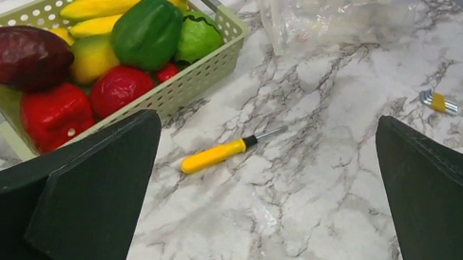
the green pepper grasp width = 0.093 m.
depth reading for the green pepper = 0.436 m.
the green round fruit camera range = 0.488 m.
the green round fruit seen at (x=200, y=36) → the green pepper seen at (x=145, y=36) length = 0.075 m.
